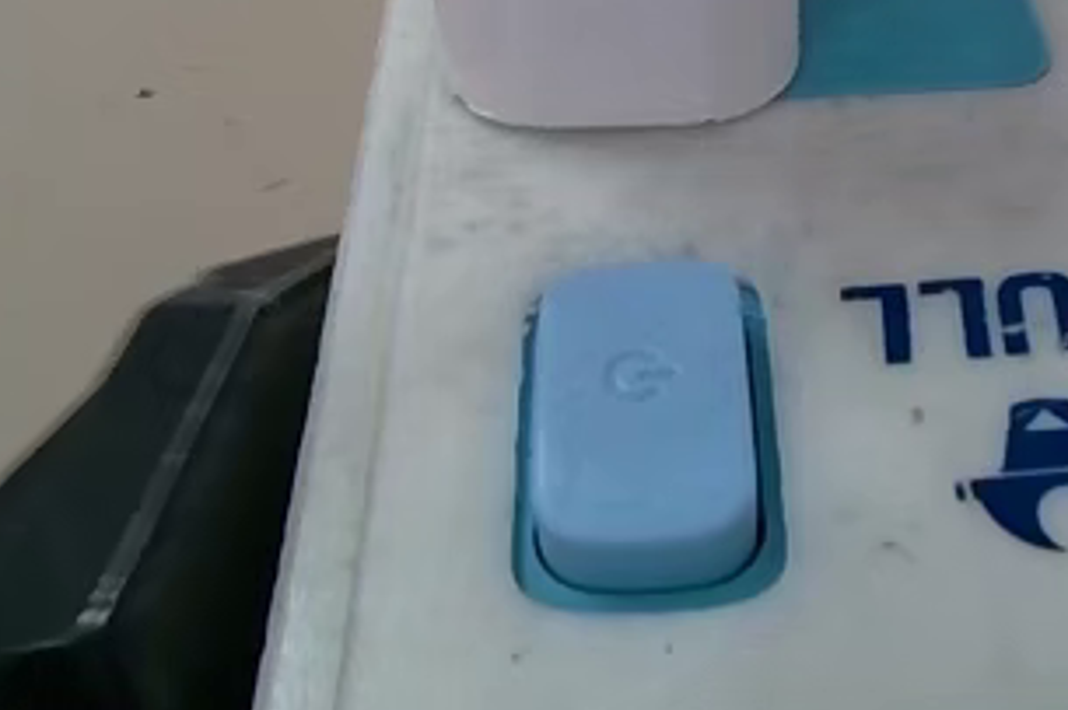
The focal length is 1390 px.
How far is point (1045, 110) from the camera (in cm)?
8.5
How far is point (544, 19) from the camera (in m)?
0.080
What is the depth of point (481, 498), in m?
0.068
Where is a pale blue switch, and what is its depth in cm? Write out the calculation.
Pixel: (642, 410)
Edges: (624, 265), (651, 589)
Size in the image = √((651 − 624)² + (589 − 265)²) = 325 px
Physical size ≈ 1.7 cm
Depth = focal length × physical size / size in the image = 1390 × 1.7 / 325 = 7.3 cm
